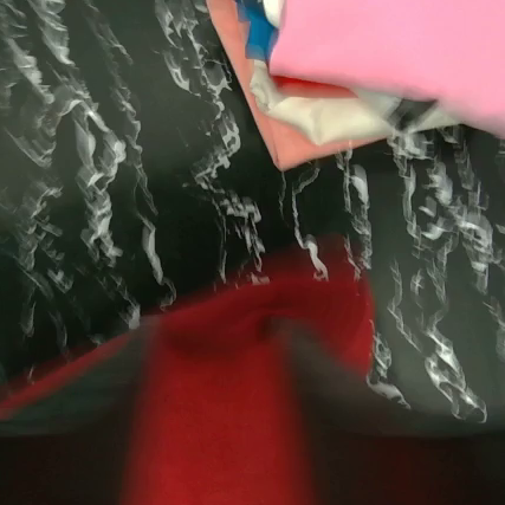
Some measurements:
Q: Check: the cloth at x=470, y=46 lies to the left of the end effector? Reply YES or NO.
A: NO
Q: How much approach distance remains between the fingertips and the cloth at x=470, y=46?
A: ~21.7 cm
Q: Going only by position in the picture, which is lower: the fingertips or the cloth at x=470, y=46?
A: the fingertips
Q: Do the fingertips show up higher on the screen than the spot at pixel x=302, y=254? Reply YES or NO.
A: NO
